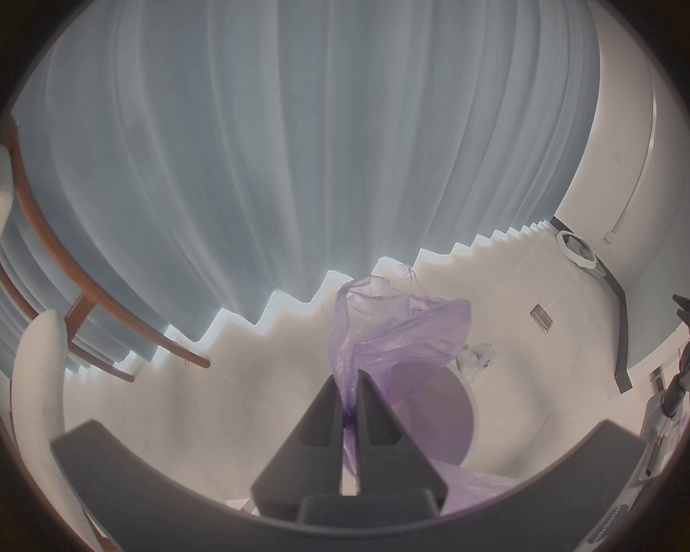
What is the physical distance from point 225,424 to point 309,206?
0.59 m

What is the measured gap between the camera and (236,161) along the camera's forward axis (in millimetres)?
296

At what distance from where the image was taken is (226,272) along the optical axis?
36.7 centimetres

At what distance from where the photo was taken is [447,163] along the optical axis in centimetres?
40.4

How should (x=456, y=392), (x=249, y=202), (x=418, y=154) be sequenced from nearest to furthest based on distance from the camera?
(x=456, y=392)
(x=249, y=202)
(x=418, y=154)

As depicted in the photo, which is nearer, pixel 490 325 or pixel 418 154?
pixel 418 154

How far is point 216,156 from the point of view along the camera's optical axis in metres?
0.26

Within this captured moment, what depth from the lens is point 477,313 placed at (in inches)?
23.57

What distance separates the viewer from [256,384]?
434 millimetres

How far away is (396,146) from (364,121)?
81 millimetres

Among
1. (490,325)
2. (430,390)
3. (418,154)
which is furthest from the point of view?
(490,325)

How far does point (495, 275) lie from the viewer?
730mm

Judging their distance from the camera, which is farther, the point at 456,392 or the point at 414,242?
the point at 414,242

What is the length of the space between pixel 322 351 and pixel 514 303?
799 mm

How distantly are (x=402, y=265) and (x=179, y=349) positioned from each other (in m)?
0.76

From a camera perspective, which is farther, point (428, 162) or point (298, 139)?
point (428, 162)

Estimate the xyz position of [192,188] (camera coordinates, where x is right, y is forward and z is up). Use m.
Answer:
(-0.253, 0.234, 0.145)

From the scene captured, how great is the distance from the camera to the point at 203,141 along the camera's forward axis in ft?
0.72

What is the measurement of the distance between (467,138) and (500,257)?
2.230 feet

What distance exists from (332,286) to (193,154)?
1.827 ft

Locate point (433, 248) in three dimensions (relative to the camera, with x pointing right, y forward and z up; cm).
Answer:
(37.6, 75.0, 11.8)

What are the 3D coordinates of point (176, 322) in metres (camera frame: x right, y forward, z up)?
(-0.456, 0.387, -0.123)

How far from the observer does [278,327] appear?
554 millimetres
